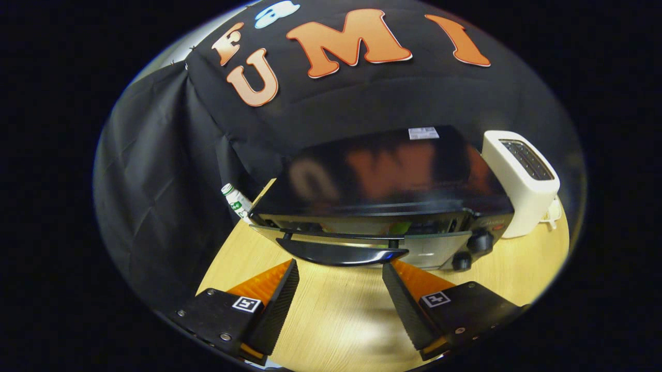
1. Estimate the distance that separates the toaster oven at <380, 198> and the spot at pixel <342, 108>. If something is missing from the image, reply "skip".
51.7 cm.
2. Depth to the spot at pixel <225, 273>, please.
38.1 cm.
